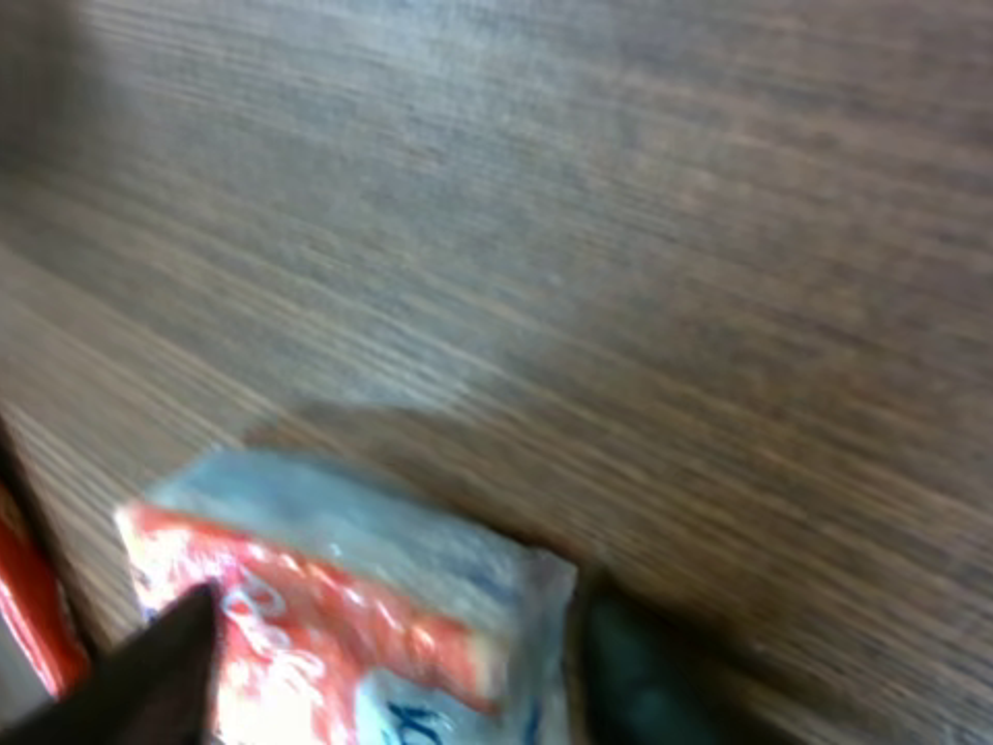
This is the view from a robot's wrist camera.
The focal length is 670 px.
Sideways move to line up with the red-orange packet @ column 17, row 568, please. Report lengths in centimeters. left: 11 centimeters
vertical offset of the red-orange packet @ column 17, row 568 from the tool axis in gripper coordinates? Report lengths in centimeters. down: 6 centimeters
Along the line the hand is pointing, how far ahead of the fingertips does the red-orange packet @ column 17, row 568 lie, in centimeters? 8 centimeters
